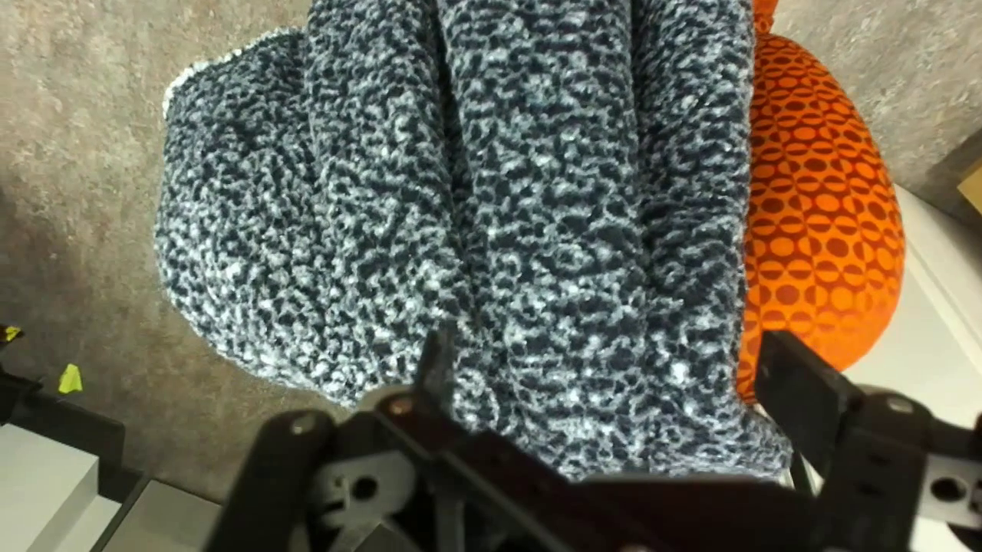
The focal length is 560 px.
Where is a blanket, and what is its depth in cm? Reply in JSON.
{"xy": [505, 214], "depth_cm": 28.5}
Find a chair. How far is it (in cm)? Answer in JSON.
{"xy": [824, 223], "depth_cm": 31.6}
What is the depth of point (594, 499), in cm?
8.0
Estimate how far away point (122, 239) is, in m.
1.699
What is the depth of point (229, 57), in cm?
45.5
